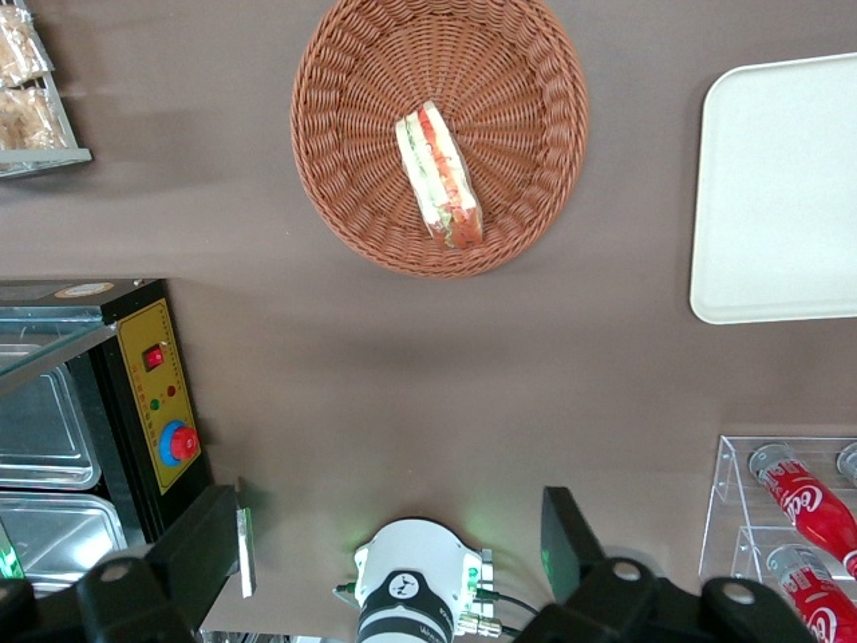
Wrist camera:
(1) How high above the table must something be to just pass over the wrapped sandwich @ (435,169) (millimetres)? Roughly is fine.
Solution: 132
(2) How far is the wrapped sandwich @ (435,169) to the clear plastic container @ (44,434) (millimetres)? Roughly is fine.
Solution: 584
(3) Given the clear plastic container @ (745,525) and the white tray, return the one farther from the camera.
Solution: clear plastic container
